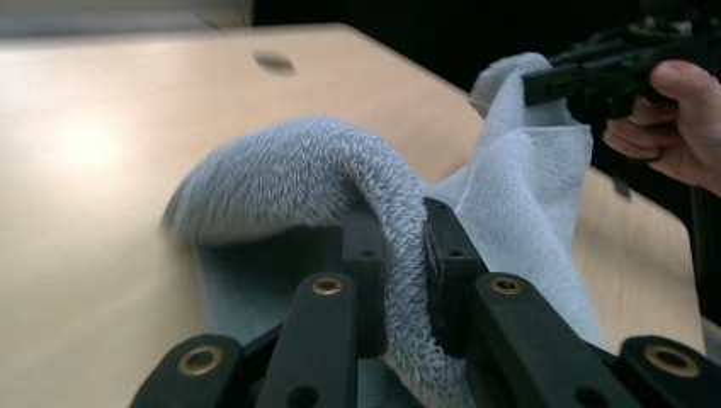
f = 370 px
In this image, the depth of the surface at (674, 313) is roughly 32.9 centimeters.
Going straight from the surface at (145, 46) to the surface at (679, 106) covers 48.8 centimeters.
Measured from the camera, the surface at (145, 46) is 39.2 centimeters away.
